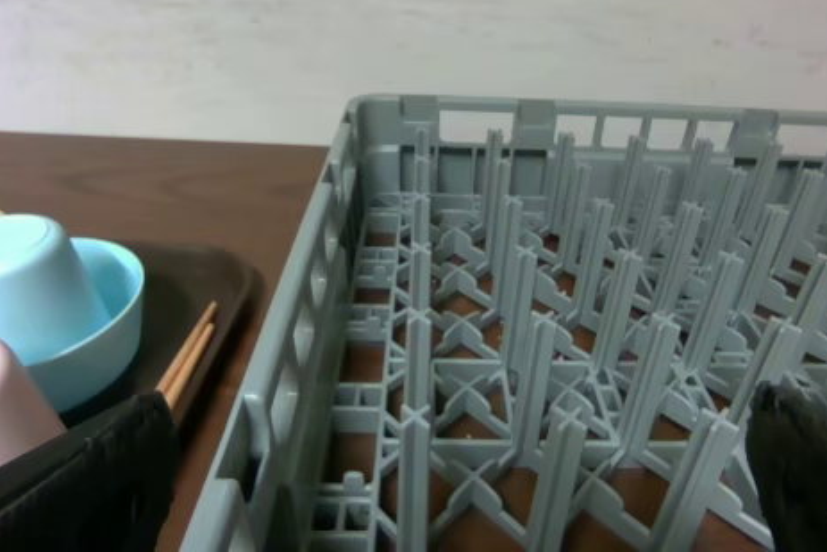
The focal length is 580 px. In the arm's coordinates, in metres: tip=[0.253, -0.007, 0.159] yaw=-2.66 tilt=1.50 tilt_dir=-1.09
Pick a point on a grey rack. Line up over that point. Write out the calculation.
Grey rack: at (597, 356)
Where the gripper would land: below the image
Offset right in the image ~ 0.086 m
Offset up in the image ~ 0.186 m
Image right, in the arm's axes = (cos(yaw), sin(yaw)) = (cos(-2.66), sin(-2.66)) = (-0.886, -0.463)
Image up, in the arm's axes = (-sin(yaw), cos(yaw)) = (0.463, -0.886)
Move = offset right * image right + offset up * image up = 0.086 * (-0.886, -0.463) + 0.186 * (0.463, -0.886) = (0.010, -0.205) m
Target = tip + move = (0.253, -0.007) + (0.010, -0.205) = (0.263, -0.212) m
Length of the move = sqrt(0.010**2 + (-0.205)**2) = 0.205 m
Lined up before moving (within 0.02 m)? 0.205 >= 0.02, so no
